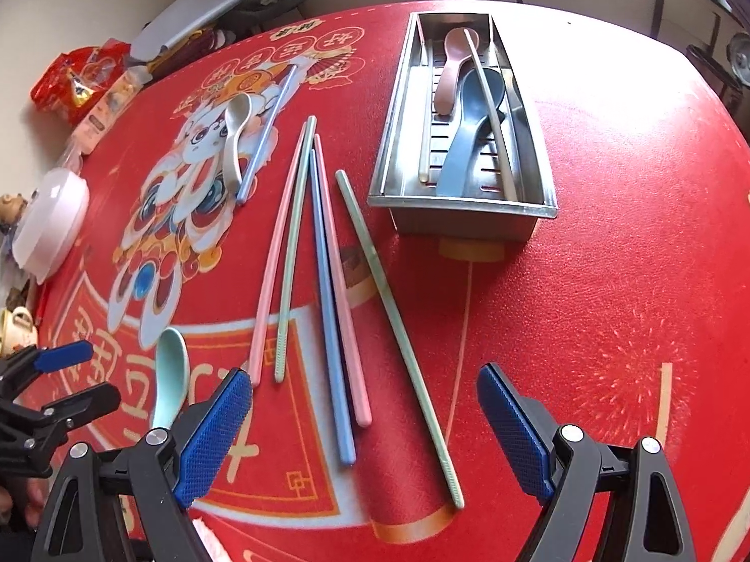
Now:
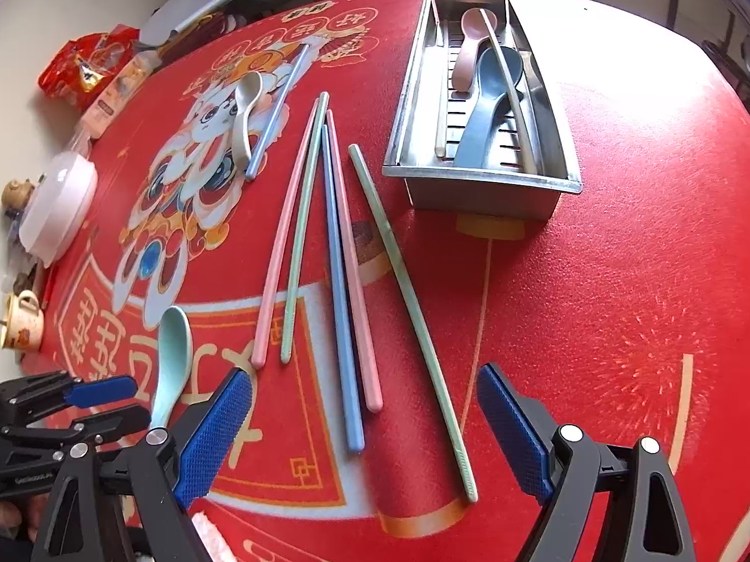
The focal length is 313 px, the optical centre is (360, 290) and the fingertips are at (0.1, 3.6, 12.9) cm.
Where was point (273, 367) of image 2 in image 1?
[268, 385]
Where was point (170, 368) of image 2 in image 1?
[167, 387]
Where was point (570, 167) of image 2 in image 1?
[547, 191]
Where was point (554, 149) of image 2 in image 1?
[533, 171]
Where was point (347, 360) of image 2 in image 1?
[337, 378]
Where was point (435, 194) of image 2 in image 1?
[418, 221]
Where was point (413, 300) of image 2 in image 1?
[399, 322]
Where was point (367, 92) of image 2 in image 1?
[353, 116]
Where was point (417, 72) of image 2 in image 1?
[401, 96]
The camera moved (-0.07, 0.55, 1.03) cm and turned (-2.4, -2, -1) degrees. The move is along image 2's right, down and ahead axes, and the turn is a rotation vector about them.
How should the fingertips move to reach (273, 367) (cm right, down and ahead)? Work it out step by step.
In image 1: (268, 385)
Lens distortion: small
Corrected for the turn = (268, 385) rotated by (2.4, 2, 1) degrees = (279, 369)
Disparity in x = 279 - 273 = 6 px, too small to triangulate
Depth: about 17.3 cm
Right of the camera: about -5.0 cm
Down from the camera: about 4.4 cm
From the fingertips = (right, down, depth) - fingertips = (-5.0, 4.4, 17.3) - (0.1, 3.6, 12.9) = (-5.1, 0.8, 4.4) cm
Is that point where the fingertips would close? no
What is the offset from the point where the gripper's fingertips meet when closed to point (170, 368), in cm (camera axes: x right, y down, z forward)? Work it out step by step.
In image 1: (167, 387)
Lens distortion: too large to triangulate
Depth: about 18.2 cm
Right of the camera: about -13.1 cm
Down from the camera: about 5.3 cm
From the fingertips = (right, down, depth) - fingertips = (-13.1, 5.3, 18.2) - (0.1, 3.6, 12.9) = (-13.2, 1.7, 5.3) cm
Is that point where the fingertips would close? no
